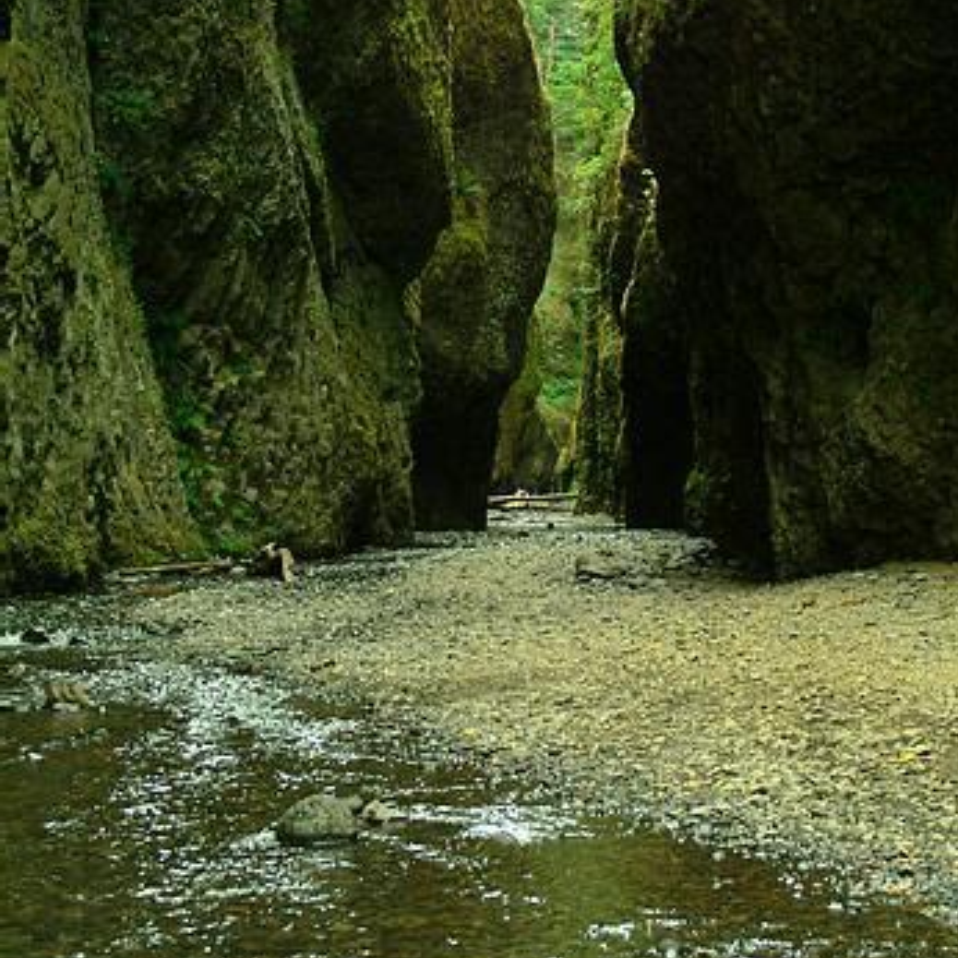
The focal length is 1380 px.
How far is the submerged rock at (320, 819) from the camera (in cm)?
417.6
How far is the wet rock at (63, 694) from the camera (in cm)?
616.8
